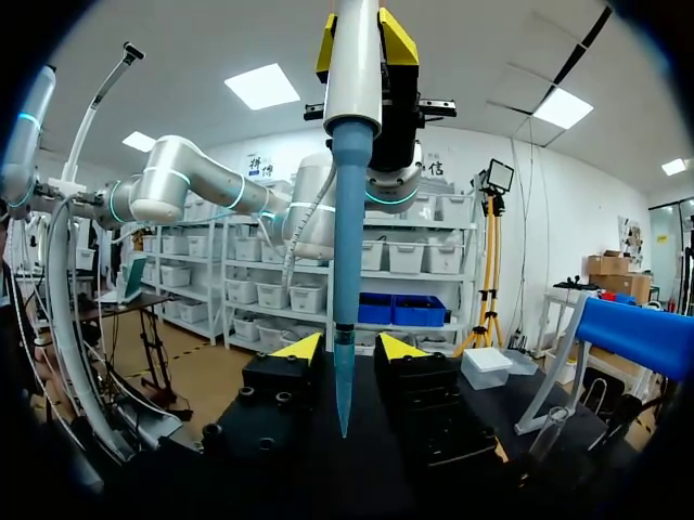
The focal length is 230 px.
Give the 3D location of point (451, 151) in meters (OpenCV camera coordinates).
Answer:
(1.133, -1.157, 2.235)

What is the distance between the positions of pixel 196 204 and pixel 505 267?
142.26 inches

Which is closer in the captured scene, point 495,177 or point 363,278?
point 495,177

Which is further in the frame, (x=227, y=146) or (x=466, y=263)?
(x=227, y=146)

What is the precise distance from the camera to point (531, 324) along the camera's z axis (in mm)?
2000

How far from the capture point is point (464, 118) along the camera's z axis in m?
1.992

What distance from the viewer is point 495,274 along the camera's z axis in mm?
1781

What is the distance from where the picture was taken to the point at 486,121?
6.376 ft

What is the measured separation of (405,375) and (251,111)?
2840mm

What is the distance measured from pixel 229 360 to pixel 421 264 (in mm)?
1972

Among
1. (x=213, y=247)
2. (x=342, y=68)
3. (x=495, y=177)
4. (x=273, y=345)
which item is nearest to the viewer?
(x=342, y=68)

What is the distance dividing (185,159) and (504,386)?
91.4 cm

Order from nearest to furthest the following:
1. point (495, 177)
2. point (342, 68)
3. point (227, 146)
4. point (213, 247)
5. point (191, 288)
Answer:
point (342, 68) → point (495, 177) → point (213, 247) → point (191, 288) → point (227, 146)

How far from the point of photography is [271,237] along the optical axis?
0.638 m

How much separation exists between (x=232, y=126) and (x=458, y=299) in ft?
11.117

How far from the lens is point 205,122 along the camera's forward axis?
2.127m

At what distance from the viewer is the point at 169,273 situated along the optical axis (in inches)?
87.51

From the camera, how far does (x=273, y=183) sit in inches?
79.13

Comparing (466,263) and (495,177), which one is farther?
(466,263)

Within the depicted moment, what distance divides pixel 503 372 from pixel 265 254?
2051mm

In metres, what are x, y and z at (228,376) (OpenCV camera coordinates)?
(-1.034, 1.036, 1.509)

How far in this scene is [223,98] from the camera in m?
1.734

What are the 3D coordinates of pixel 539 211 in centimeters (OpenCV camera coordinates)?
(226.1, -49.7, 203.2)
